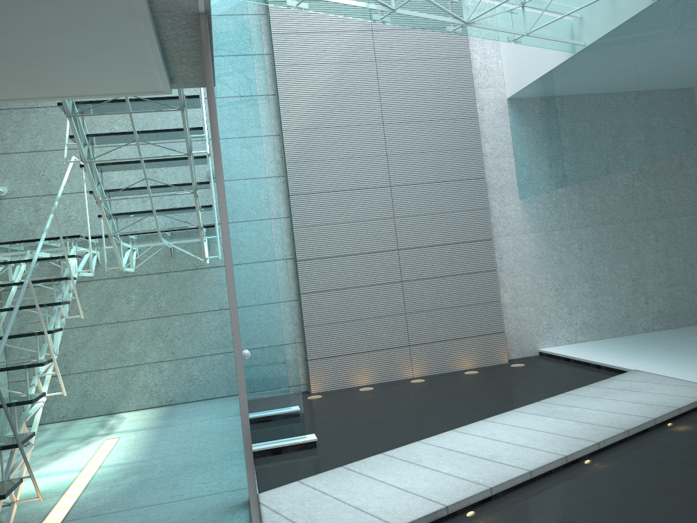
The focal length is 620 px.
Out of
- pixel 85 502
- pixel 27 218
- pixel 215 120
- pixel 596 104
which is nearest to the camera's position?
pixel 215 120

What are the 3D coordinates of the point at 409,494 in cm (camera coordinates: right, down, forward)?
(28, 107, 286)

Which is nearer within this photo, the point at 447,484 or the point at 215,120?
the point at 215,120

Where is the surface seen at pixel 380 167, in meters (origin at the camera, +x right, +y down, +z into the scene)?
(0.31, -0.91, 5.96)

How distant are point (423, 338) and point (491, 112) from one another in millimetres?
2472

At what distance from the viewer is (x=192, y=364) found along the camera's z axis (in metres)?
5.73

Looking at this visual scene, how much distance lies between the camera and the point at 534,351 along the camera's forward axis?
6413 mm

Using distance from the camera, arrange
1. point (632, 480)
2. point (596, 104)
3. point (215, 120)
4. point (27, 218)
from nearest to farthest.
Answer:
1. point (215, 120)
2. point (632, 480)
3. point (596, 104)
4. point (27, 218)

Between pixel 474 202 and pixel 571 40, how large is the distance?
179cm

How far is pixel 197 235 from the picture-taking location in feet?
18.4

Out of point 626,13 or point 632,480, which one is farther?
point 626,13

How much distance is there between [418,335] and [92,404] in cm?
305

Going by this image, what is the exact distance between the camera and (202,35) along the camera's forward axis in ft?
7.24

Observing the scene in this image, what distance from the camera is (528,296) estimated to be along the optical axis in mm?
6421

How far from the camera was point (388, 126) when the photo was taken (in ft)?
19.7

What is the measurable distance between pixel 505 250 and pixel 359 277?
1627 millimetres

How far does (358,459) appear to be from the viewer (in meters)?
3.65

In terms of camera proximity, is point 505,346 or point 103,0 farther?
point 505,346

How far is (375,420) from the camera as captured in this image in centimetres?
451

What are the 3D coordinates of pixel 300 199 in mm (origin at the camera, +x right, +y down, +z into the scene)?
(-452, -585, 5797)

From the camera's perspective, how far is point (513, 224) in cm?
642

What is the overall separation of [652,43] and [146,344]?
4795mm

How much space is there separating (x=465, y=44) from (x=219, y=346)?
386 cm
